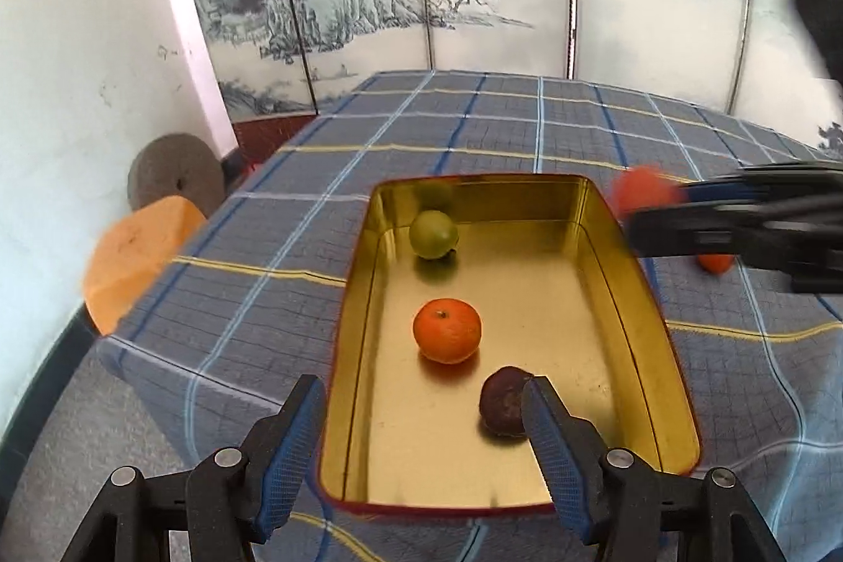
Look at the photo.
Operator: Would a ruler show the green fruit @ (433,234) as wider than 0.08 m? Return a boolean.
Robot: False
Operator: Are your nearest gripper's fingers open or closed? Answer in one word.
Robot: Open
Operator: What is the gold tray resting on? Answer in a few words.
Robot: A checked cloth
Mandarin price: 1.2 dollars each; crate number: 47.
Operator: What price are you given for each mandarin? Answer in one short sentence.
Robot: Each mandarin costs 1.2 dollars.
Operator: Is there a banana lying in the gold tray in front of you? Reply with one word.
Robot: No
